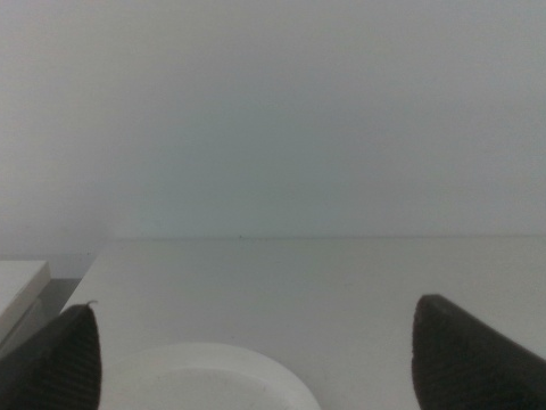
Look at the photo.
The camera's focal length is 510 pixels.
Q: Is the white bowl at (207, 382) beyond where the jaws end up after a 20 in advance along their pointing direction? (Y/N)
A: N
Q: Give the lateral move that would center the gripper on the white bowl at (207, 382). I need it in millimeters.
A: Around 29 mm to the left.
